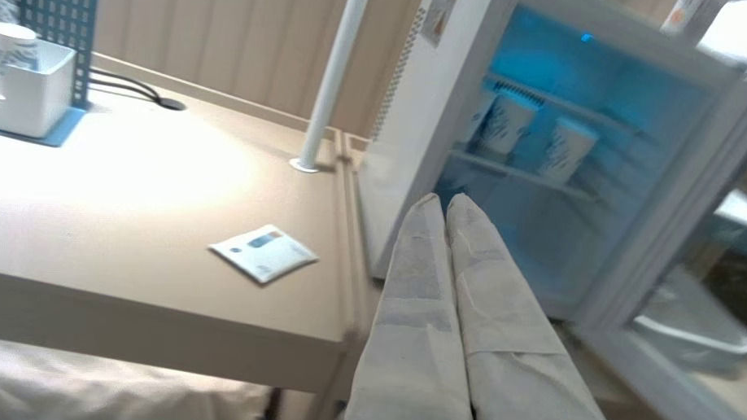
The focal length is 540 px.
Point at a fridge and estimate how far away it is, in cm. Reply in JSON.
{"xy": [682, 185], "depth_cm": 71.9}
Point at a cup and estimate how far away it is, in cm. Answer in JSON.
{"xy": [10, 37], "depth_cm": 70.8}
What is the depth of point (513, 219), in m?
1.021
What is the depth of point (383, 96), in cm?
119.6
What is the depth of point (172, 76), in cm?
112.9
